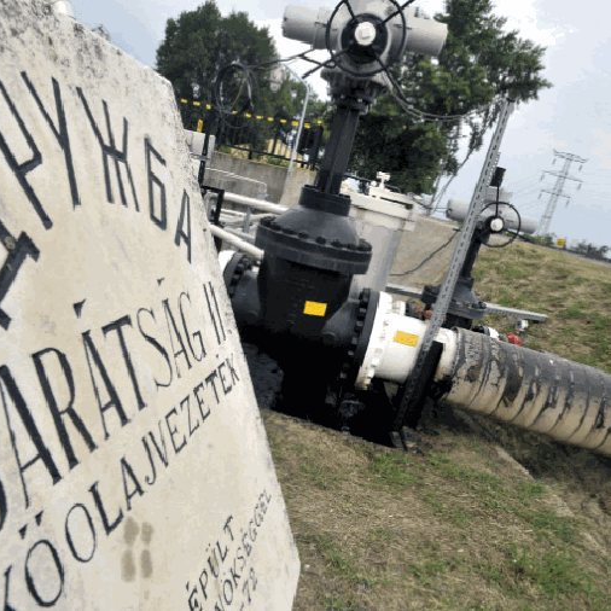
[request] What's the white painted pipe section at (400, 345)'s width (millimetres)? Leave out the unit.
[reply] 631
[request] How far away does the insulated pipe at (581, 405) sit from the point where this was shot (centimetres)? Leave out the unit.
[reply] 421.9
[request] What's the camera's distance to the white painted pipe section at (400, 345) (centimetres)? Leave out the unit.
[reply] 438.0
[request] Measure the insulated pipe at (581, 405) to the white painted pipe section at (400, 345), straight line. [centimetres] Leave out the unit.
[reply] 128.8
